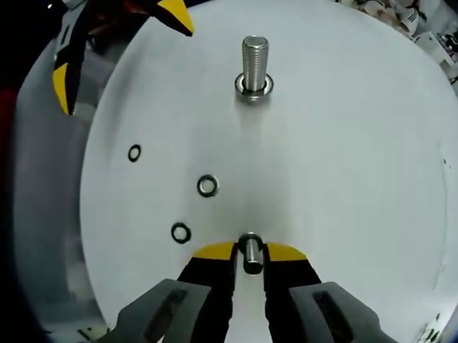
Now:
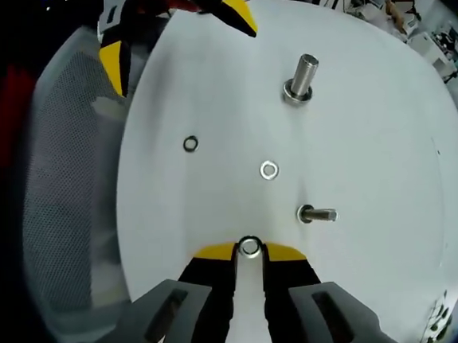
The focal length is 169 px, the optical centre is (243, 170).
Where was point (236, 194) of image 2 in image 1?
[174, 212]
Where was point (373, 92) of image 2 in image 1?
[363, 85]
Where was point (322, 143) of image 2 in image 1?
[283, 151]
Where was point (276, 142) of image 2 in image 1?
[222, 150]
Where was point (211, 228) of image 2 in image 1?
[151, 246]
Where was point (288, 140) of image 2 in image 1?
[237, 148]
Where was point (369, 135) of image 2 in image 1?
[354, 138]
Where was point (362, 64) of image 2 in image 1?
[350, 53]
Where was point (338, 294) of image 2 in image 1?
on the gripper
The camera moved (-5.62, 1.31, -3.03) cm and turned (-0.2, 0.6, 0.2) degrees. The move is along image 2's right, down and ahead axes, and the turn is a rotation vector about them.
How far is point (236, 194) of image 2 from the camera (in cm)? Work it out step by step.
Match in image 1: (174, 212)
Lens distortion: too large to triangulate
Depth by eye ≈ 16.8 cm
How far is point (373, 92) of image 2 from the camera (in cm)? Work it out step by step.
Match in image 1: (363, 85)
Lens distortion: too large to triangulate
Depth by eye ≈ 19.8 cm
